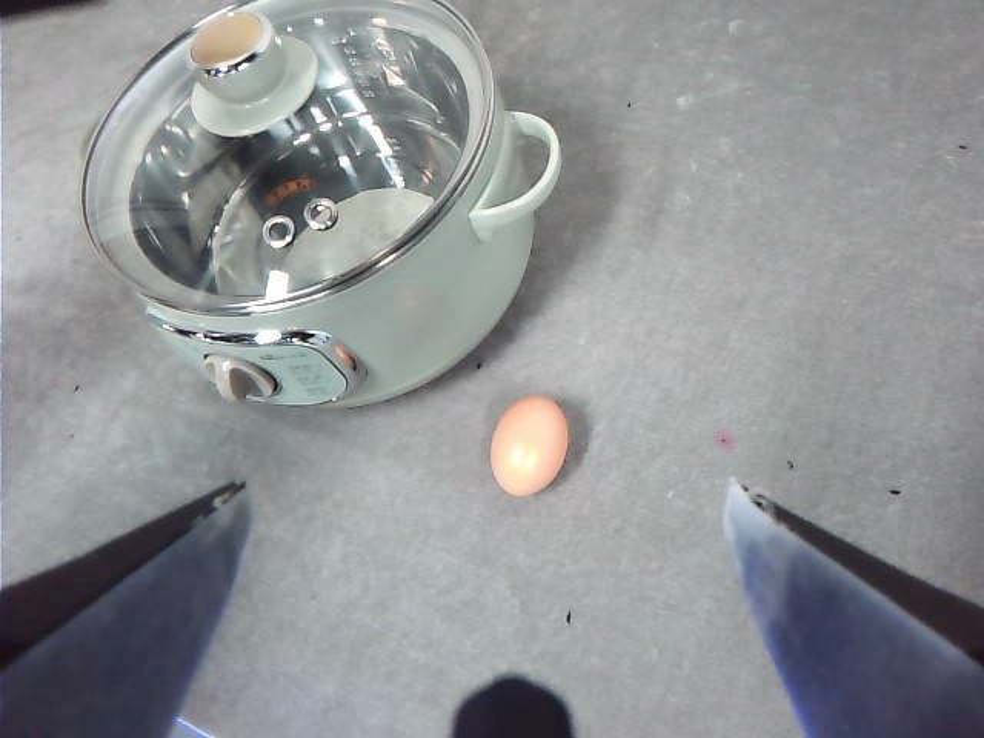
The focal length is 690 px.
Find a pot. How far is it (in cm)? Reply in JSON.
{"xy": [309, 196], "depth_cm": 48.2}
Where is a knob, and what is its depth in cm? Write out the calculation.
Position in the image: (240, 380)
Edge pixels: (211, 378), (274, 378)
Apparent size = 274 − 211 = 63 px
True size ≈ 3.3 cm
Distance = focal length × true size ÷ apparent size = 690 × 3.3 ÷ 63 = 36.1 cm
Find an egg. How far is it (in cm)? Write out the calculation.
Position in the image: (531, 437)
Edge pixels: (529, 397), (529, 494)
Apparent size = 494 − 397 = 97 px
True size ≈ 5.5 cm
Distance = focal length × true size ÷ apparent size = 690 × 5.5 ÷ 97 = 39.1 cm
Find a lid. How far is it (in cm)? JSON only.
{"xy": [288, 146], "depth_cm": 46.0}
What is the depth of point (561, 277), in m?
0.468
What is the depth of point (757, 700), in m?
0.341
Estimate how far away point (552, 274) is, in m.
0.470
